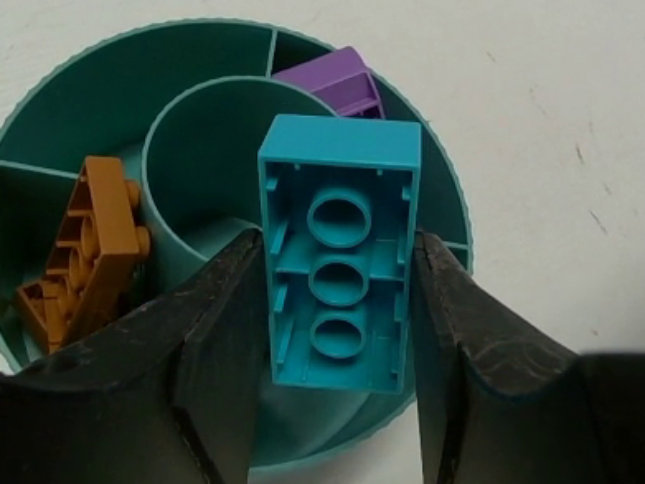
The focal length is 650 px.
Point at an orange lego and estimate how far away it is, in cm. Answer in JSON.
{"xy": [99, 246], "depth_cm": 16.1}
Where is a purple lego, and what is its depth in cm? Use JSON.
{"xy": [337, 78], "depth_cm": 22.1}
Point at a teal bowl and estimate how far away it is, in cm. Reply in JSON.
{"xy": [195, 109], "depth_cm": 18.7}
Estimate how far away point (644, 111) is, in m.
0.416
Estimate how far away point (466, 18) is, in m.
0.410
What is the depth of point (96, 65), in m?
0.211
